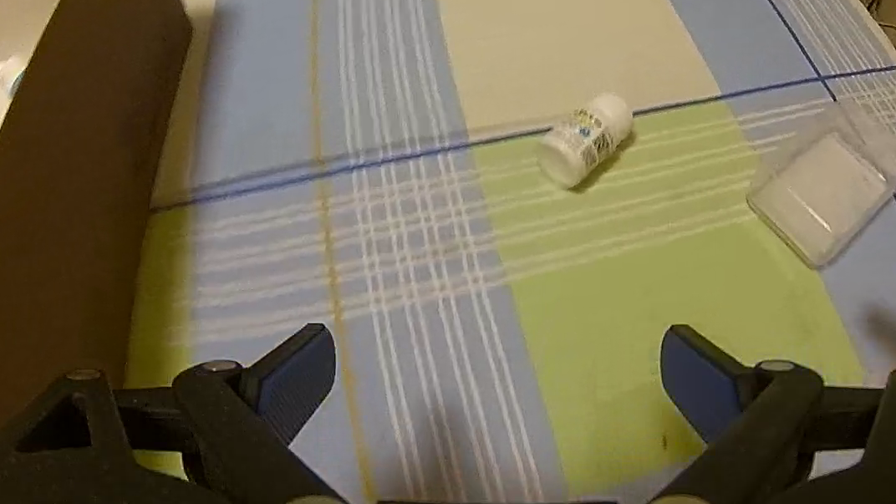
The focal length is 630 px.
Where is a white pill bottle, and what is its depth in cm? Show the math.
Position in the image: (596, 130)
Edges: (546, 173), (625, 104)
Size in the image = √((625 − 546)² + (173 − 104)²) = 105 px
True size ≈ 5.2 cm
Distance = focal length × true size ÷ size in the image = 630 × 5.2 ÷ 105 = 31.2 cm
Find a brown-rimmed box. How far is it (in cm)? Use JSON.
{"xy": [66, 251], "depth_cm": 20.0}
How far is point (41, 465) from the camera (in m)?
0.055
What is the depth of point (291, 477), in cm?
6.4
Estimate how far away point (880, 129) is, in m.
0.329
